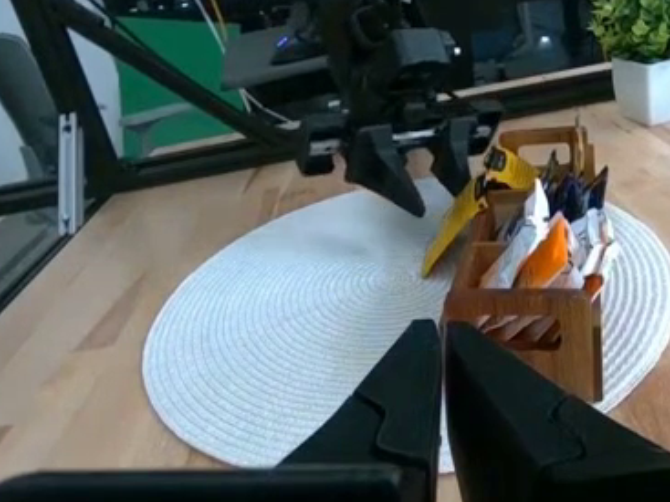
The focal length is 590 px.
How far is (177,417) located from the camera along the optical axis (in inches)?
13.98

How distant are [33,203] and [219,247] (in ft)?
1.123

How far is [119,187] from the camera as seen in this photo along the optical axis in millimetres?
775

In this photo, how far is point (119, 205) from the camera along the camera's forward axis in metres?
0.747

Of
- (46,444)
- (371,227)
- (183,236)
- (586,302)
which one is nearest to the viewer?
(586,302)

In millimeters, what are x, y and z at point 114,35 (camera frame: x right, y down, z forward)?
(-253, -250, 708)

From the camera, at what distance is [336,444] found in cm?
6.3

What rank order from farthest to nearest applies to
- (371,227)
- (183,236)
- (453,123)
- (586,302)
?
(183,236) > (371,227) > (453,123) > (586,302)

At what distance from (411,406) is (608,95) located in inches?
29.54

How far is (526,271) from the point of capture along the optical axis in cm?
28.7

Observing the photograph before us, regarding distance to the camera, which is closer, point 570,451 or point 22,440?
point 570,451

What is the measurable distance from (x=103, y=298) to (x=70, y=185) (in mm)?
241

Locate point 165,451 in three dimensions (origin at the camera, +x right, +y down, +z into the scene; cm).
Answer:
(-9.1, 10.9, 33.3)

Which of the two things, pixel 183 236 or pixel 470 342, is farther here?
pixel 183 236

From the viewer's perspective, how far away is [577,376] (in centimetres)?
27.9

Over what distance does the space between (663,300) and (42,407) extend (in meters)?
0.396

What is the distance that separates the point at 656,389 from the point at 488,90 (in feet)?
1.961

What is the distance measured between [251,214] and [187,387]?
277 mm

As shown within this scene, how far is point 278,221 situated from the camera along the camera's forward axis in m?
0.586

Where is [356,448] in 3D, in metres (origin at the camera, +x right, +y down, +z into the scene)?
(0.002, 0.020, 0.062)

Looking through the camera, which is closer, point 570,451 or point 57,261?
point 570,451

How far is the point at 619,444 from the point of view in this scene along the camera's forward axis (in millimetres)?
61

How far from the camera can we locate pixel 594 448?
6.0cm
